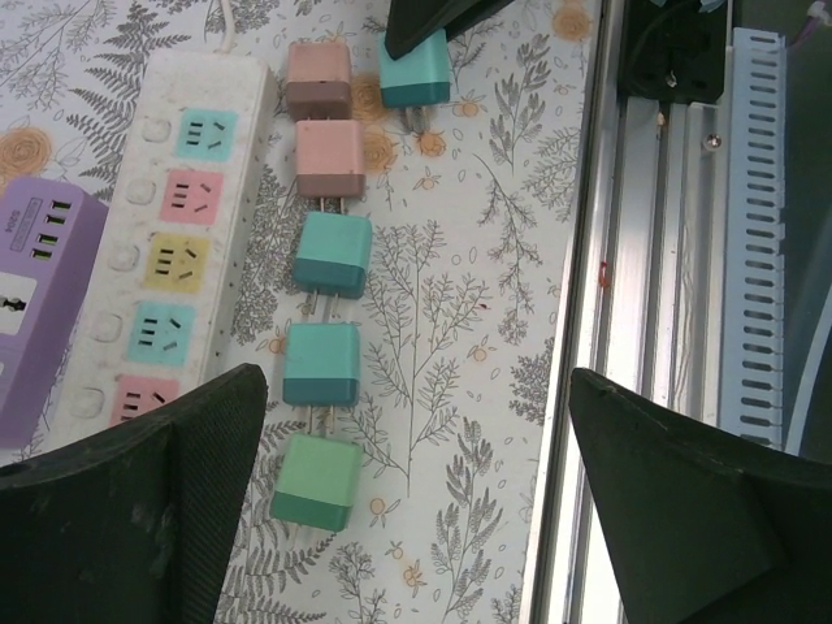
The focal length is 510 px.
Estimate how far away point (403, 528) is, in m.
0.290
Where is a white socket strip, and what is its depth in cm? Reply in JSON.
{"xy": [182, 221], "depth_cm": 29.9}
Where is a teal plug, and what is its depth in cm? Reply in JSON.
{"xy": [416, 72], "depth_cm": 31.3}
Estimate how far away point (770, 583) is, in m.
0.065
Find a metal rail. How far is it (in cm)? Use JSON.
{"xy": [650, 325], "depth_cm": 31.9}
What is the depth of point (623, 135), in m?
0.351
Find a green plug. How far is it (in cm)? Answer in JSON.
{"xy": [319, 481], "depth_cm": 27.0}
